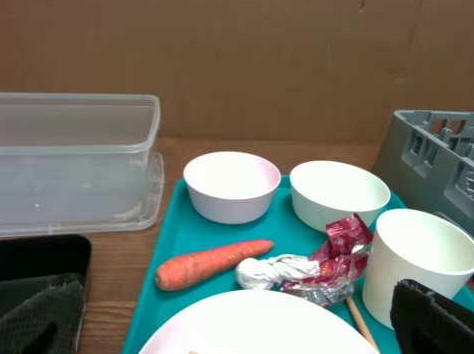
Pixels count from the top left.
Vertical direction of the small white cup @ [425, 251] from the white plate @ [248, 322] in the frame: up
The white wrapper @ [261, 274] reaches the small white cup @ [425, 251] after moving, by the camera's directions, 14.4 cm right, 2.1 cm up and 0.6 cm back.
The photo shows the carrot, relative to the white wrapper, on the left.
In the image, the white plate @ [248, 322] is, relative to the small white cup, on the left.
